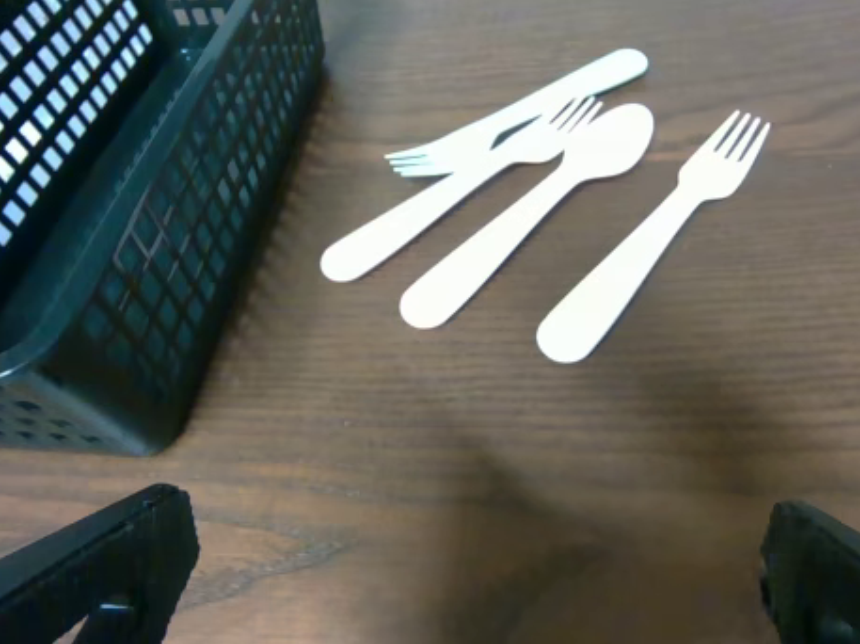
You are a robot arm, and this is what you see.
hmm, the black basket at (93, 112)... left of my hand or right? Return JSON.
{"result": "left"}

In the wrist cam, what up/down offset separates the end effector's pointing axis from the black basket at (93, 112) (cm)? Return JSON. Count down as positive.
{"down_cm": -3.7}

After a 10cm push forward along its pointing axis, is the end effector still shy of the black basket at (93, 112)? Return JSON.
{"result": true}

